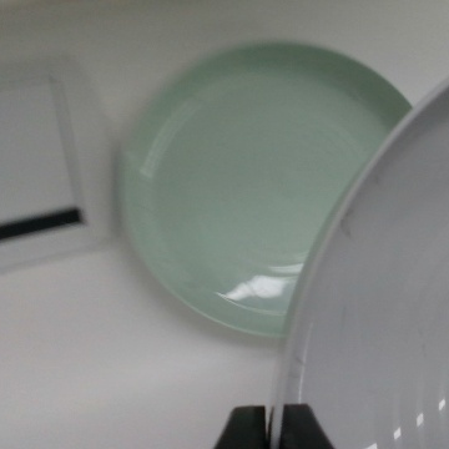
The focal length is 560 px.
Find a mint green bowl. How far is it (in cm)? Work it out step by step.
Location: (261, 132)
Endpoints: (173, 295), (312, 48)
Size in the image = sqrt((312 - 173)**2 + (295 - 48)**2) = 283 px
True size ~ 18.3 cm
Depth = focal length * true size / size in the image = 560 * 18.3 / 283 = 36.2 cm
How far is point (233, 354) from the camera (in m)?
0.322
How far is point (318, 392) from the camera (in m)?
0.125
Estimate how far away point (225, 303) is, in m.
0.325
